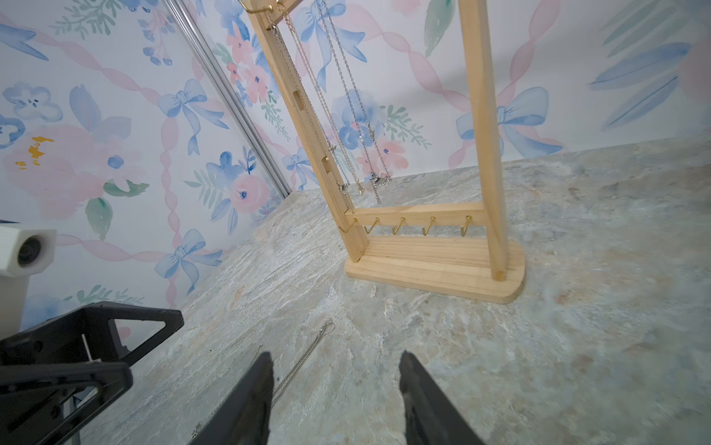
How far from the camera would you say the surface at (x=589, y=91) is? 382 mm.
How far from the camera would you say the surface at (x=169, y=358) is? 478 mm.
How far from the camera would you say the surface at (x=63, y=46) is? 527 mm.
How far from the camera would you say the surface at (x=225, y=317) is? 498 mm.
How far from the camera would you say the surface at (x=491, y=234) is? 265 mm.
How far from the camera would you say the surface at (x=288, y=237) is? 646 mm.
